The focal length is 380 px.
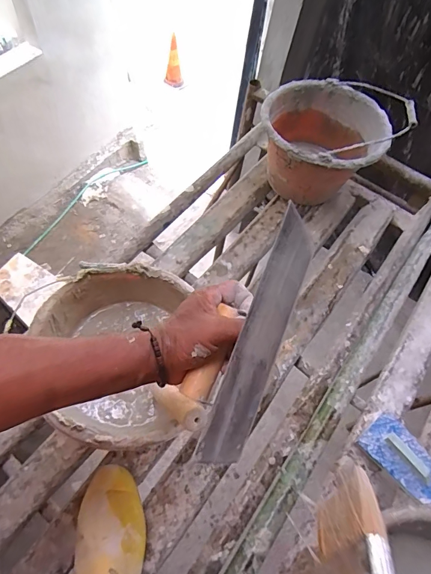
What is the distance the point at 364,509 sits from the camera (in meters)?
0.31

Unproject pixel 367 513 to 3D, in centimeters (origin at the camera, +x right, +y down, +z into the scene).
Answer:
(11.4, 17.0, 30.8)

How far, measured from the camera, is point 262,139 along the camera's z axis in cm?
107.5

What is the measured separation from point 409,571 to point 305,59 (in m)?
2.02

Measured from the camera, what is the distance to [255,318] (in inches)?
14.01

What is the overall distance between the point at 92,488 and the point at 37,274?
76.90 inches

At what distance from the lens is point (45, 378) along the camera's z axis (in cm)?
30.7

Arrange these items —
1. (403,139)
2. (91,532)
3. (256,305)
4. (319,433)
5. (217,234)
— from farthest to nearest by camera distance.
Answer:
1. (403,139)
2. (217,234)
3. (319,433)
4. (91,532)
5. (256,305)

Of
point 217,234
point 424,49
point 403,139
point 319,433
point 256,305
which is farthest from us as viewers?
point 403,139

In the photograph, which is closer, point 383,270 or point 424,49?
point 383,270

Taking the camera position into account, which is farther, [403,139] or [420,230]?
[403,139]

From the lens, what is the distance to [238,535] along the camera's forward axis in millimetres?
651

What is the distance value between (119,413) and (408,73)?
7.345 feet

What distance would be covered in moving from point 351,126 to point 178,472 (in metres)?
0.85

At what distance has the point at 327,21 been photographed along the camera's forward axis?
6.303 feet

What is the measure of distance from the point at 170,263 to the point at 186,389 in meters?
0.49

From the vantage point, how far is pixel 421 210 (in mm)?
1013

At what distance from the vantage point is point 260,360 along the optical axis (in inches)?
15.17

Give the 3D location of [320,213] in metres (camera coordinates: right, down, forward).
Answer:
(0.264, -0.187, 0.963)

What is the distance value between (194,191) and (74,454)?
0.63 meters

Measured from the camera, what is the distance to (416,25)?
1793 millimetres

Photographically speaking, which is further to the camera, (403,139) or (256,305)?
(403,139)

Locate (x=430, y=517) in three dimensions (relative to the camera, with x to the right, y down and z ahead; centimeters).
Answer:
(27.1, 29.0, 52.3)
